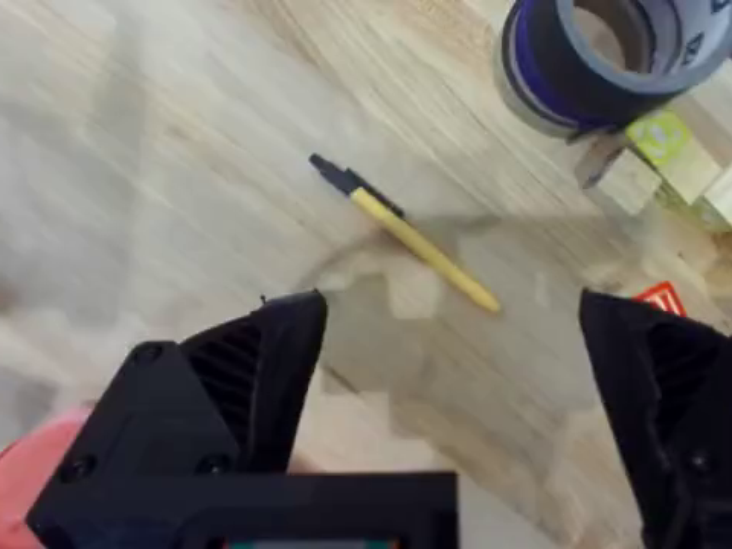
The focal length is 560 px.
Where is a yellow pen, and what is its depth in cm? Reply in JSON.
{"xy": [345, 180], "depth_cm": 33.3}
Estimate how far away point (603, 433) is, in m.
0.355
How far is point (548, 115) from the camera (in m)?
0.327
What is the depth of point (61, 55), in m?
0.326
